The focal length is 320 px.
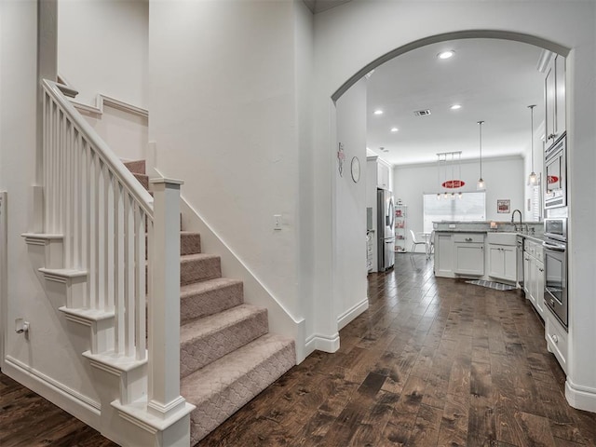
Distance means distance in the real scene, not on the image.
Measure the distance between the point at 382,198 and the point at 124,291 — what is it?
5994mm

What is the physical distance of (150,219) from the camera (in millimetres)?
1543

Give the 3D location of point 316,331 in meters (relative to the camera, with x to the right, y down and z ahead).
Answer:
(0.16, 0.92, 2.78)

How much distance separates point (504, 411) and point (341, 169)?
7.68 ft

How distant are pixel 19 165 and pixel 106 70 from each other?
6.27ft

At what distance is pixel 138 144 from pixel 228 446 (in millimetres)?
3510

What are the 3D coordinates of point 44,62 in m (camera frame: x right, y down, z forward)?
(-1.67, -1.06, 2.14)

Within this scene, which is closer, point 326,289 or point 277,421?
point 277,421

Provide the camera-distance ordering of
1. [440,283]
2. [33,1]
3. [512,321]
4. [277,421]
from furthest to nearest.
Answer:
[440,283] > [512,321] > [33,1] > [277,421]

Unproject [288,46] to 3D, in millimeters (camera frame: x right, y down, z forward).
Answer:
(-77, -1403, 2568)

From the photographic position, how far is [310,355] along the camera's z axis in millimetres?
2668

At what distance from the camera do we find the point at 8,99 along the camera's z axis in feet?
7.65

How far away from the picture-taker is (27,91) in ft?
7.18

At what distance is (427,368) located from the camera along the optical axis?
243 centimetres

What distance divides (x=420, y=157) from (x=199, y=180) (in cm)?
889

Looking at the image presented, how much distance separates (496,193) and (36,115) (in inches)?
442

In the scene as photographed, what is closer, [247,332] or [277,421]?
[277,421]

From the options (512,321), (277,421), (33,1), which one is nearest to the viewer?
(277,421)

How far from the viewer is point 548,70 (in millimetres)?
3277

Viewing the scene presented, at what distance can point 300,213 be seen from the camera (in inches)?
101

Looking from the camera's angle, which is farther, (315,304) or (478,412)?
(315,304)

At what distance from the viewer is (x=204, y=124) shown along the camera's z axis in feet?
9.86

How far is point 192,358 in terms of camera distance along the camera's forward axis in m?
1.94
